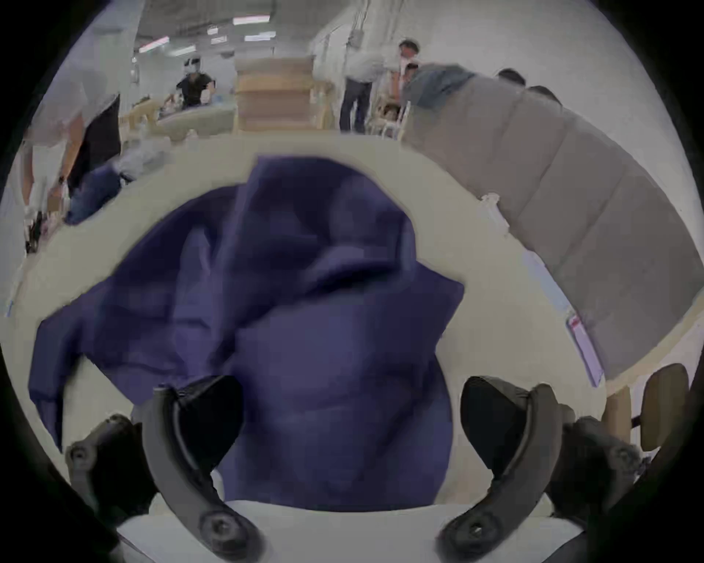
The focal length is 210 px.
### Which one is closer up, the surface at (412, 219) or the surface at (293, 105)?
the surface at (412, 219)

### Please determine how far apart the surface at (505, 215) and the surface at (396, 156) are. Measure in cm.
37.7 cm

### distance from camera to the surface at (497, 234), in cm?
40.1 cm

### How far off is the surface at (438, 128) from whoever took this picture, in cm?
53.5 cm

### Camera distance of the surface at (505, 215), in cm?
43.1 cm

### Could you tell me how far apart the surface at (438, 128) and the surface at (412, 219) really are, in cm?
48.7 cm

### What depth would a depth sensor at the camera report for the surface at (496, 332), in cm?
22.6 cm

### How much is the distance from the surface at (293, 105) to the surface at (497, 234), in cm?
109.2 cm

